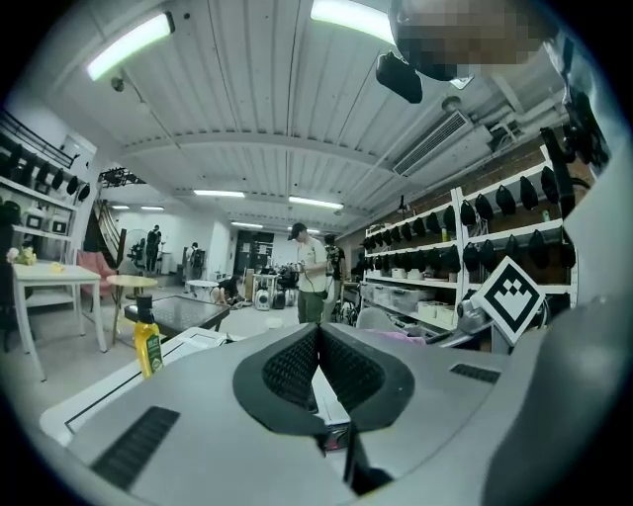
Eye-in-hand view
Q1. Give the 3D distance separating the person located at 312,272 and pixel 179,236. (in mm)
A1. roughly 4827 mm

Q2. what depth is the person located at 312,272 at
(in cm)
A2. It's about 177.1 cm away.

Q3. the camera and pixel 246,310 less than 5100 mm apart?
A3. yes

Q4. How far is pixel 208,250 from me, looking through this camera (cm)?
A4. About 403.2 cm.

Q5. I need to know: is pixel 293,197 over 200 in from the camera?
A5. no

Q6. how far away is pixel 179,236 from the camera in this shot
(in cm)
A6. It's roughly 379.7 cm from the lens.

